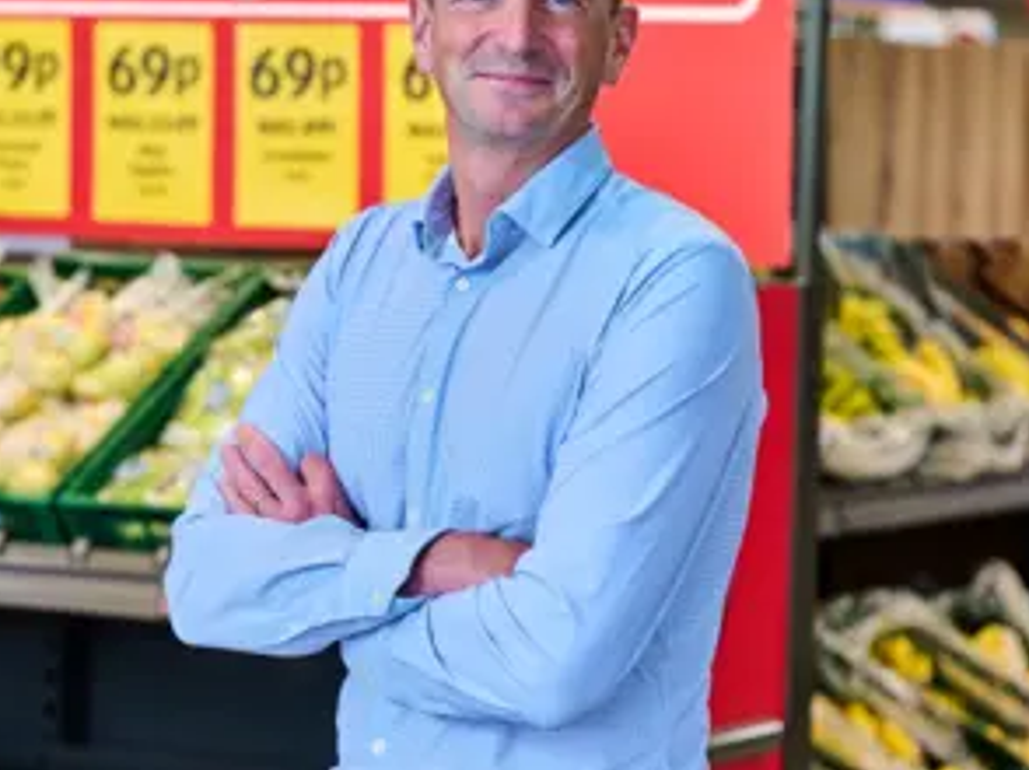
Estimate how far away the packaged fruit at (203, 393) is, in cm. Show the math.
Edges: (290, 298), (131, 505)
Actual size: about 35.0 cm
Size in pixels = sqrt((290 - 131)^2 + (505 - 298)^2) = 261 px
Focal length: about 2790 px
Distance from the camera = focal length * actual size / size in pixels = 2790 * 35.0 / 261 = 374.1 cm
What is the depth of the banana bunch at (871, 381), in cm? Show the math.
Edges: (828, 323), (920, 403)
Actual size: about 20.5 cm
Size in pixels = sqrt((920 - 828)^2 + (403 - 323)^2) = 122 px
Distance from the camera = focal length * actual size / size in pixels = 2790 * 20.5 / 122 = 468.8 cm
